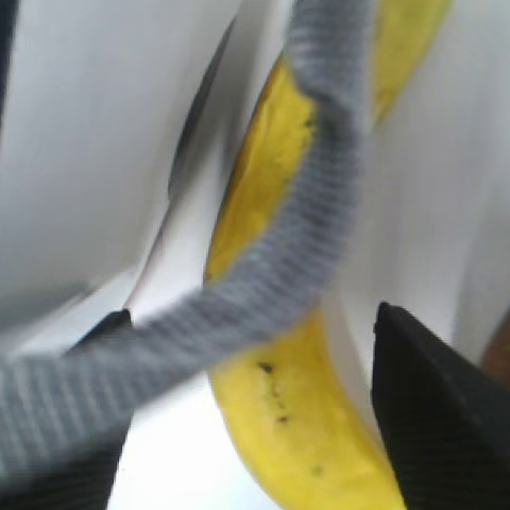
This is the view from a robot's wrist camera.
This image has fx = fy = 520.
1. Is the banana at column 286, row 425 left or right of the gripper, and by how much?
10 millimeters right.
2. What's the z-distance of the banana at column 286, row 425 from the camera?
Roughly 149 millimeters.
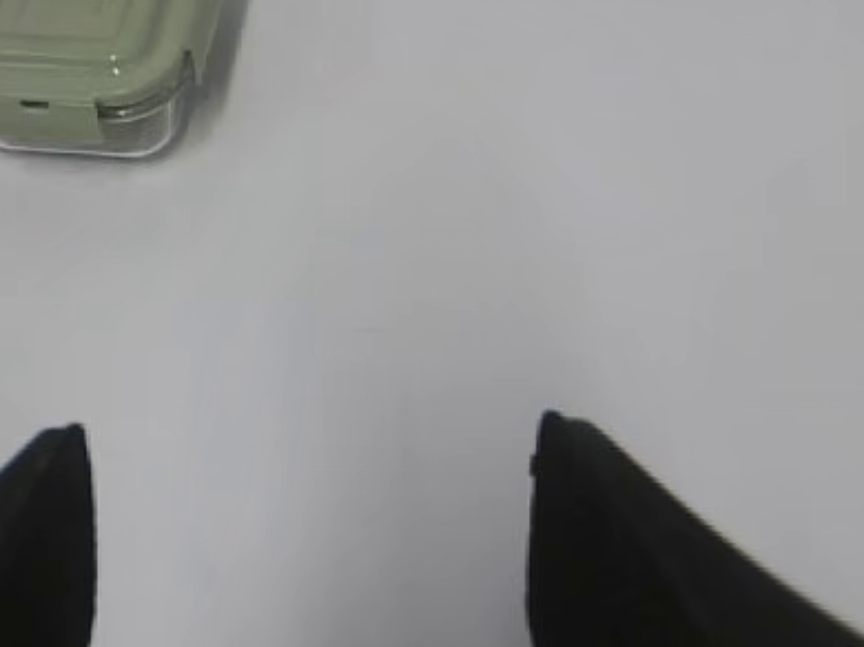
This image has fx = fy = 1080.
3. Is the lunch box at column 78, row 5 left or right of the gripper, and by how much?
82 millimeters left.
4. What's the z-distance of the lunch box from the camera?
Roughly 416 millimeters.
